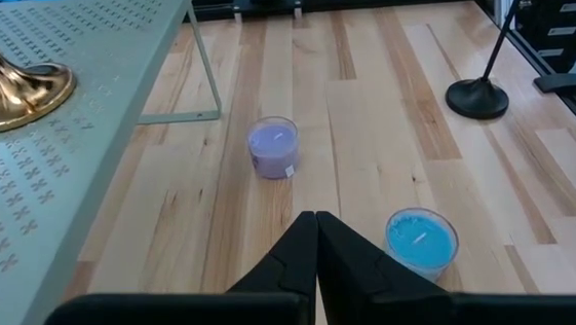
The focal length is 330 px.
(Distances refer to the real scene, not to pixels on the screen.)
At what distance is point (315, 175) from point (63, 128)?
237mm

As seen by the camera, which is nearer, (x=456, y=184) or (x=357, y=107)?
(x=456, y=184)

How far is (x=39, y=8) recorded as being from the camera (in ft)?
1.048

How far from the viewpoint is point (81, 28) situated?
0.922 feet

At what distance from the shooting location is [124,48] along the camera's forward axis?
249mm

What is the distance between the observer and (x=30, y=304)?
120mm

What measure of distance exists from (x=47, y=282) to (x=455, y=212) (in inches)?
12.46

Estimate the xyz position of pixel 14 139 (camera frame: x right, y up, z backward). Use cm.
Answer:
(-16.0, 1.3, -19.2)

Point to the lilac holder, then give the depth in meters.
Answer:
(271, 146), 0.345 meters

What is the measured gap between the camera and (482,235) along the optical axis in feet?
0.978

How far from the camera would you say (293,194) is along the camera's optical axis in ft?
1.138

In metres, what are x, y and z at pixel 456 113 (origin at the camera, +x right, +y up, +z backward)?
(0.207, 0.060, -0.409)

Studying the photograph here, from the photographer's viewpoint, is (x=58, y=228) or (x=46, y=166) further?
(x=46, y=166)

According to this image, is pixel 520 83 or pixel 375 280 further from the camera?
pixel 520 83

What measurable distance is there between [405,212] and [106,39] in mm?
277

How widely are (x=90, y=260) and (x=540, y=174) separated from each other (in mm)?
455

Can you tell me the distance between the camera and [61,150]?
0.583 ft

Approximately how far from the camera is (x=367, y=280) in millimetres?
63
